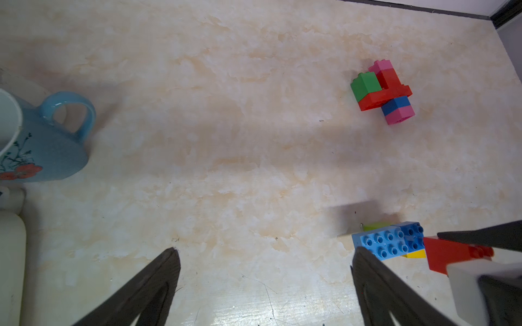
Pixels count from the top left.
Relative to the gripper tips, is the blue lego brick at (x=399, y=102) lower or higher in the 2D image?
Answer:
Higher
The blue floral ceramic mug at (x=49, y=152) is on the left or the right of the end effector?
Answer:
Left
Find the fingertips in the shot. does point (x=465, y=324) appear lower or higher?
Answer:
Lower
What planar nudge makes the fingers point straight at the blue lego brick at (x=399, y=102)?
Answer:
Right: 25.2 cm and up: 1.9 cm
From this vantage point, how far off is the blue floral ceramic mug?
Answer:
19.2 cm
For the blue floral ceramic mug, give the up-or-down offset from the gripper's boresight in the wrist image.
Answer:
Up: 0.5 cm
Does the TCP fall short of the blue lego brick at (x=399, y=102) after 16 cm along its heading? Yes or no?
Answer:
Yes
